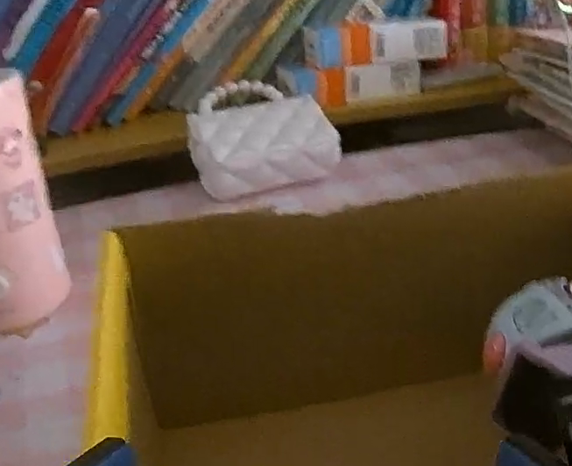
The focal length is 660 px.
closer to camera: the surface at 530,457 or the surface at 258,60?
surface at 530,457
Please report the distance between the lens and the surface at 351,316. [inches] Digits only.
12.6
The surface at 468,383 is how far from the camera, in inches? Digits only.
13.9
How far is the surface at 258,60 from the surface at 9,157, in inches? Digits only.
14.5
